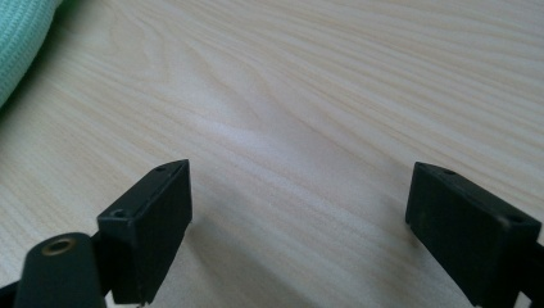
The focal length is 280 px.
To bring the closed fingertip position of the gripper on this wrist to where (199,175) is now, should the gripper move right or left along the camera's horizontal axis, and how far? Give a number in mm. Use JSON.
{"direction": "left", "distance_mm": 38}

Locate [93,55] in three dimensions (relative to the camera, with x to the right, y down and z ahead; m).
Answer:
(-0.097, -0.053, 0.151)

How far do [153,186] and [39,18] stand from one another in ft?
0.433

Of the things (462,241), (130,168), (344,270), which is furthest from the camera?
(130,168)

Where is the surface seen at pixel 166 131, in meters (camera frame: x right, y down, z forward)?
(-0.047, -0.010, 0.125)

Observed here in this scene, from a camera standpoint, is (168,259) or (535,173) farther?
(535,173)

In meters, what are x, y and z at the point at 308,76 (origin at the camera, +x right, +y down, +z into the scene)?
(0.018, -0.039, 0.139)

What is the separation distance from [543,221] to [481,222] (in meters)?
0.064

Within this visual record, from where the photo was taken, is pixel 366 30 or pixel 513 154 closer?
pixel 513 154

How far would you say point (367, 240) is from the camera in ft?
0.327

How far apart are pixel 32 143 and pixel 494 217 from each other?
16.9 centimetres

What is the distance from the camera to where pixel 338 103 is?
13.0cm

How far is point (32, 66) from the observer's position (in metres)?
0.148

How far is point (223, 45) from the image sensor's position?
152mm

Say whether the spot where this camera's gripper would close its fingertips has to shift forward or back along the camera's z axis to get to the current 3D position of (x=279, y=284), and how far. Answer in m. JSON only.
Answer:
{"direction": "back", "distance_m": 0.019}

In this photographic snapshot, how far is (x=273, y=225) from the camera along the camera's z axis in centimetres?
10.3

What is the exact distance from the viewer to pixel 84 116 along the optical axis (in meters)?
0.130

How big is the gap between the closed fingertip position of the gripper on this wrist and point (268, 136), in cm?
2.0

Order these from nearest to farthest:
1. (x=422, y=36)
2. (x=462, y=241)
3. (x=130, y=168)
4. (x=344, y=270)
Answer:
(x=462, y=241) < (x=344, y=270) < (x=130, y=168) < (x=422, y=36)

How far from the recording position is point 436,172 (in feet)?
0.255

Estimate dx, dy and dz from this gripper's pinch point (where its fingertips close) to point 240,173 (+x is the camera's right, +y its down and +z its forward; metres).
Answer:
(-0.021, 0.002, 0.001)

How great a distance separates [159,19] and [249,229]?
137 mm

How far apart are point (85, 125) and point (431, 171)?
0.142m

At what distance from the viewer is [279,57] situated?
147 millimetres

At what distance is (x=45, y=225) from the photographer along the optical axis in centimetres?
10.5

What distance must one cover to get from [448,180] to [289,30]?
0.391 feet

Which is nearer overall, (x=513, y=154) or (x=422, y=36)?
(x=513, y=154)
